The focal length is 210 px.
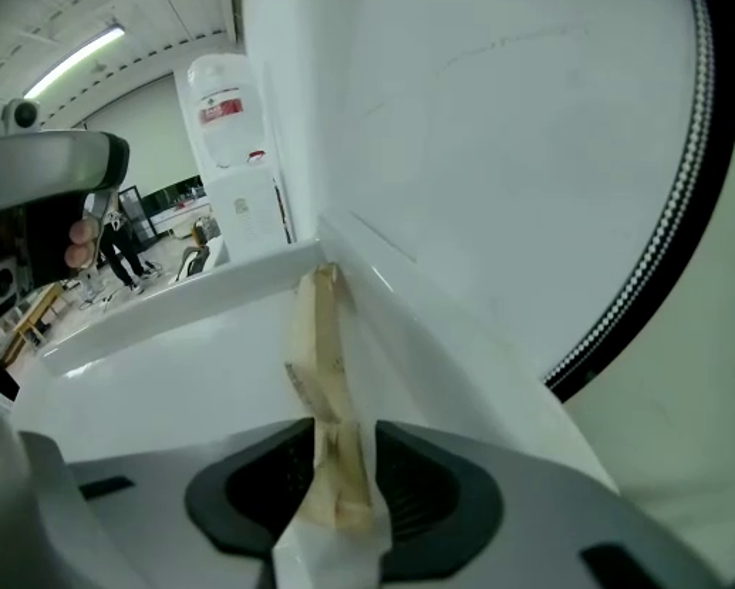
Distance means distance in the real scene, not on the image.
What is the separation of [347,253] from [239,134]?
91.1 centimetres

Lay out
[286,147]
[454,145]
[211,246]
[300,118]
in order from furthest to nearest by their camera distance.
[211,246] → [286,147] → [300,118] → [454,145]

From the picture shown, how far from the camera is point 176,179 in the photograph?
2.586 m

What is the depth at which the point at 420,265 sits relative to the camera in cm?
14.4

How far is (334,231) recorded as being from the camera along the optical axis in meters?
0.190

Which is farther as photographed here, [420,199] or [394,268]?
[394,268]

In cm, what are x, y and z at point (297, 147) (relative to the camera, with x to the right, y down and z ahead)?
(-14.1, -31.1, 39.6)

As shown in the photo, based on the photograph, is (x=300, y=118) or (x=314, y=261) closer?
(x=314, y=261)

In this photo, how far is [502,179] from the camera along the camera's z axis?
7.3 centimetres

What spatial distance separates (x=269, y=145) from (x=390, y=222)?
3.026 feet

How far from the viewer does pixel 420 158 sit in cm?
11.0

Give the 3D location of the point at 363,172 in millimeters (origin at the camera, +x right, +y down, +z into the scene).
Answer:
(-3, -107, 178)

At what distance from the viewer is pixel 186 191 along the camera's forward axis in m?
2.920

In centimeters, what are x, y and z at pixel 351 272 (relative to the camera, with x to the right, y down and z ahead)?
(-1.2, -1.7, 16.0)

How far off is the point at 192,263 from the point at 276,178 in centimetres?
67.1

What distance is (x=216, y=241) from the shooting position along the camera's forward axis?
103.0 cm

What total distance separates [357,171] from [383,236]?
0.231ft

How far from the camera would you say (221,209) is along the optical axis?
29.41 inches

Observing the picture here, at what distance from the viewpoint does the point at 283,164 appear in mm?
654

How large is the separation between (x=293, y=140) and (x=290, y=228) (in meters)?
0.527

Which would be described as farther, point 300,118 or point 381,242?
point 300,118

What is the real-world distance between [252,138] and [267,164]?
0.421 feet

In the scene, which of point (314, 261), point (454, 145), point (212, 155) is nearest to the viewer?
point (454, 145)
